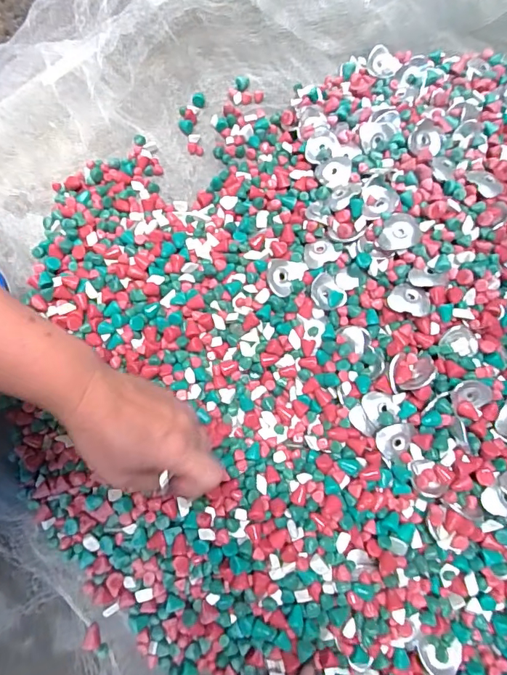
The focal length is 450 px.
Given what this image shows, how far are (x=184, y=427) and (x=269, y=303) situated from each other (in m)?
0.151

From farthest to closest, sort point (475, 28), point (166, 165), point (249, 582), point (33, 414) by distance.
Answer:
point (475, 28) > point (166, 165) > point (33, 414) > point (249, 582)

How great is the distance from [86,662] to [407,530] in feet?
0.933

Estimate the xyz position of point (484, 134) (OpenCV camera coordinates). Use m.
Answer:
(0.239, -0.210, 0.463)

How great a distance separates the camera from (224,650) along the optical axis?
1.219ft

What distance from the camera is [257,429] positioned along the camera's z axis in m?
0.413

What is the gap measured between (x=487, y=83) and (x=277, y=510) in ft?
1.676

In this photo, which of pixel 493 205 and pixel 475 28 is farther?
pixel 475 28

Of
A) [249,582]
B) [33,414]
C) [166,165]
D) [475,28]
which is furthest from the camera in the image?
[475,28]

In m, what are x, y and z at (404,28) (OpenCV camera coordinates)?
(0.177, -0.362, 0.525)

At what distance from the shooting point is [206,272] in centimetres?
43.6

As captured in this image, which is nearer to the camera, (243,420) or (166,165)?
(243,420)

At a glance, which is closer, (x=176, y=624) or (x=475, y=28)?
(x=176, y=624)

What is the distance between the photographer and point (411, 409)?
0.390 metres

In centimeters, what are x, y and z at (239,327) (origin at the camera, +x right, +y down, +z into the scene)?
(-1.3, -0.9, 42.0)

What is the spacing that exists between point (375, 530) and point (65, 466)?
0.273 meters

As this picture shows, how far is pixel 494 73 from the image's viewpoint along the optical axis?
1.678 feet

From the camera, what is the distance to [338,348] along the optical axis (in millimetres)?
409

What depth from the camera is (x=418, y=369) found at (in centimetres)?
39.7

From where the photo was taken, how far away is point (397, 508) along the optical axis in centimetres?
38.1

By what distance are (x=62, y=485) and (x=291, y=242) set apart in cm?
30.5

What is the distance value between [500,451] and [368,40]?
47.4 centimetres

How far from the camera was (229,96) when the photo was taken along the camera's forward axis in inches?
19.98
